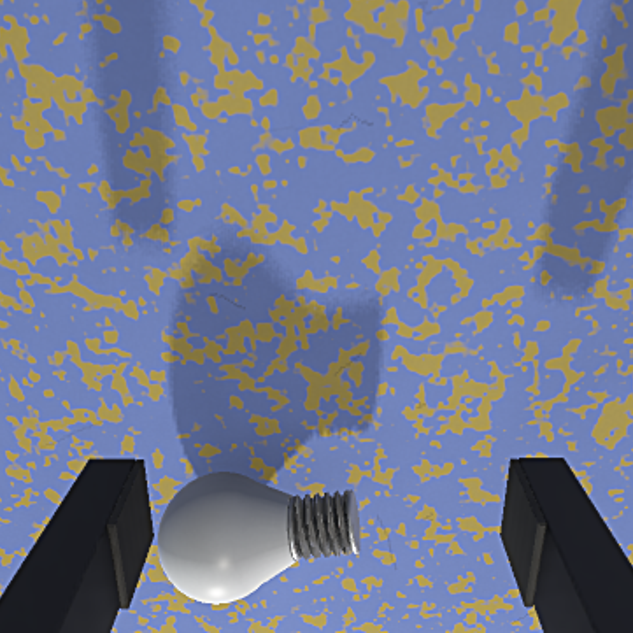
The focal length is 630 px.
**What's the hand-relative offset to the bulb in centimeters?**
1.4 centimetres left; 0.9 centimetres down; 0.1 centimetres forward

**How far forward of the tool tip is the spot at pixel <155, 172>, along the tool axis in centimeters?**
1.9 centimetres

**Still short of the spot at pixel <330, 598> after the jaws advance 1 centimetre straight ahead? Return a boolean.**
true

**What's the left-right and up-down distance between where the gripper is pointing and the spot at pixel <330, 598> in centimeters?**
0.0 centimetres right; 4.5 centimetres down

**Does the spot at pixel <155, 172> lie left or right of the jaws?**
left

